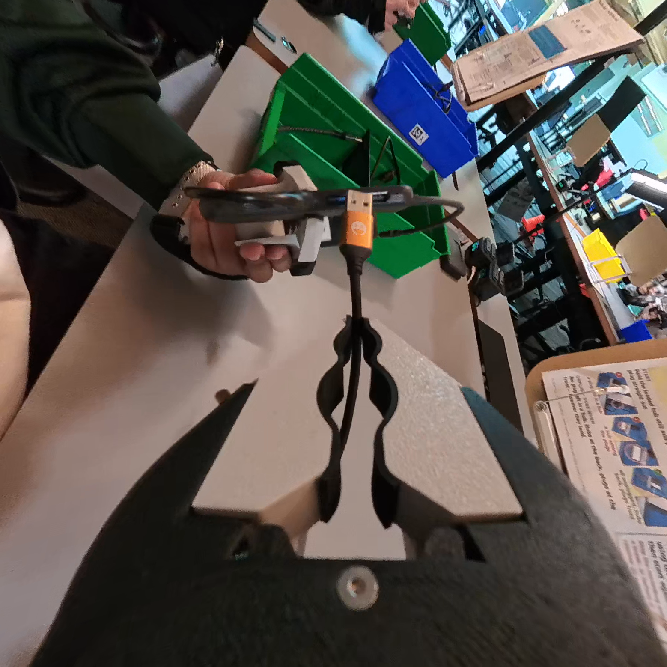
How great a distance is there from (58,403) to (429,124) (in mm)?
912

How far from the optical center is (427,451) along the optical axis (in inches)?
2.87

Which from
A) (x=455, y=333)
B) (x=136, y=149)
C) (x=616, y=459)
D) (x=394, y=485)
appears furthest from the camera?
(x=455, y=333)

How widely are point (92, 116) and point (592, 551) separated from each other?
0.39 meters

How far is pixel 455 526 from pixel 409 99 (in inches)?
37.82

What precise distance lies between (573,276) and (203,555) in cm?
238.0

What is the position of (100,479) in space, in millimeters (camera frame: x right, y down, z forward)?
(-162, 104, 252)

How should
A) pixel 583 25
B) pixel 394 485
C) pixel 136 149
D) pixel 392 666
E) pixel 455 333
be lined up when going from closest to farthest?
pixel 392 666, pixel 394 485, pixel 136 149, pixel 455 333, pixel 583 25

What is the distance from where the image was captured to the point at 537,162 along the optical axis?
2396 millimetres

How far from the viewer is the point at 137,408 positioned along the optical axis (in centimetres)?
28.5

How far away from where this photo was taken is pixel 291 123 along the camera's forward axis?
57.7 cm

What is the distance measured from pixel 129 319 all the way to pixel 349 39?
3.265 ft

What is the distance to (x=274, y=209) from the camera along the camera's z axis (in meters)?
0.20

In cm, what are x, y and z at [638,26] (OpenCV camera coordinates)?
(103.7, -103.3, 113.8)

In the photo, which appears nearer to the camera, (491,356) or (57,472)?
(57,472)

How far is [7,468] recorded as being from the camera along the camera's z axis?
23.0cm

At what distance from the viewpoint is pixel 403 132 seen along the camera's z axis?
2.890ft

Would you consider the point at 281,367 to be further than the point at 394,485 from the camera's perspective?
Yes

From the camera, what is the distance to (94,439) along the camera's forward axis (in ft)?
0.85

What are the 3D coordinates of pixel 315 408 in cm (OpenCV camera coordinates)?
(-0.4, 1.9, 8.7)

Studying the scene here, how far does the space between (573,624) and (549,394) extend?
0.44m

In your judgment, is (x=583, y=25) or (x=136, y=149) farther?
(x=583, y=25)

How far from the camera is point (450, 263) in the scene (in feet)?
2.31
